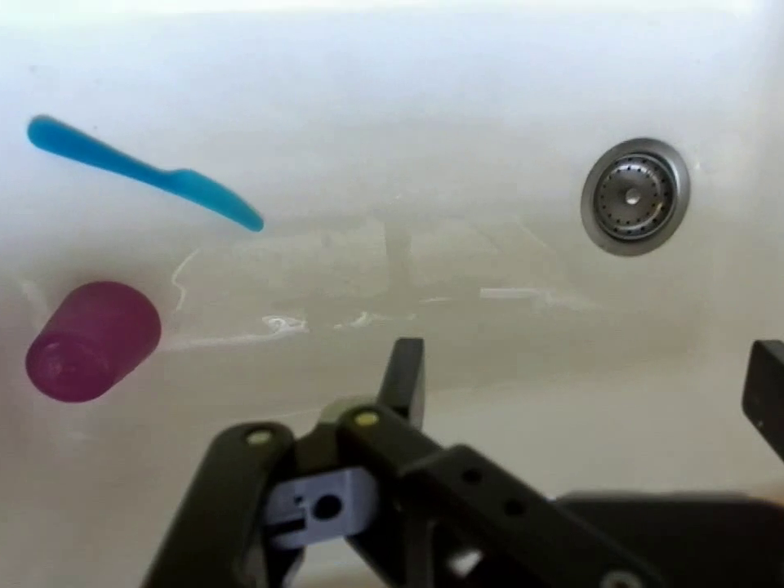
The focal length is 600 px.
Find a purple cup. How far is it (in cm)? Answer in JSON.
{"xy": [92, 342], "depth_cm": 42.5}
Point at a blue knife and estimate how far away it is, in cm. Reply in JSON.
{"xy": [145, 172], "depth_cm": 46.7}
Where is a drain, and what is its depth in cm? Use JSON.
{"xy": [634, 196], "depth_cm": 57.6}
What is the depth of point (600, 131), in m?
0.541
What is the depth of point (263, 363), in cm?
53.9
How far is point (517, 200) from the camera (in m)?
0.546
